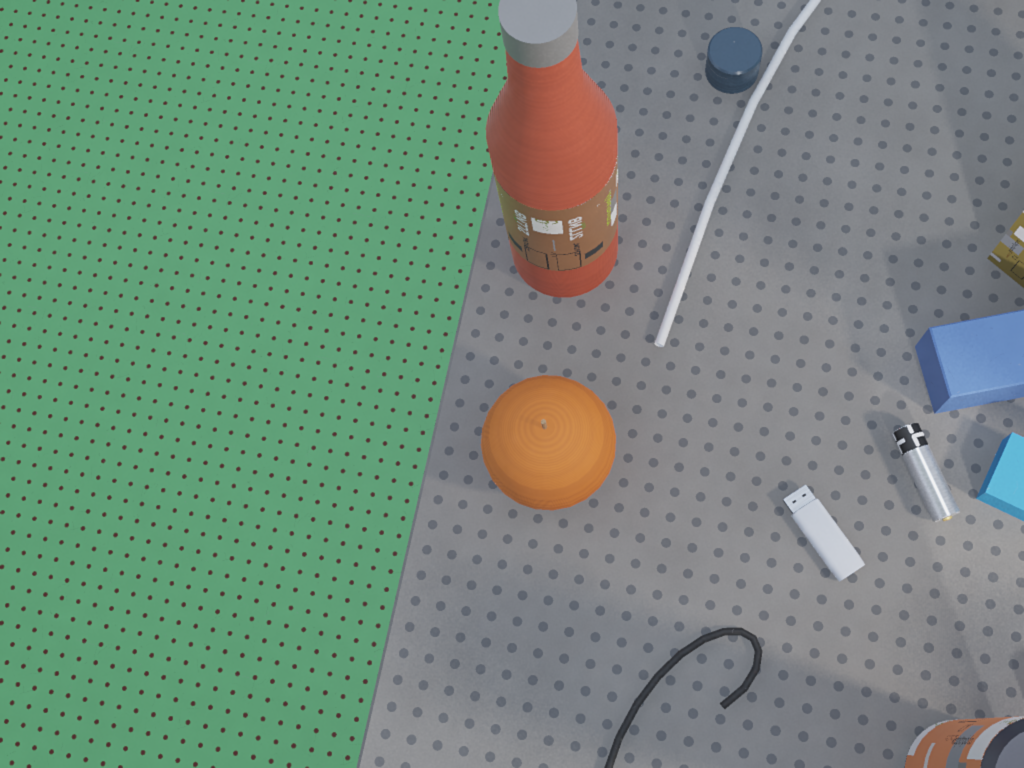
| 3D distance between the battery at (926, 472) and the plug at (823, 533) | 6.1 cm. |
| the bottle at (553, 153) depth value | 51.5 cm. |
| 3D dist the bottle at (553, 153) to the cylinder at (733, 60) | 20.6 cm. |
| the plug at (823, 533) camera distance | 60.7 cm. |
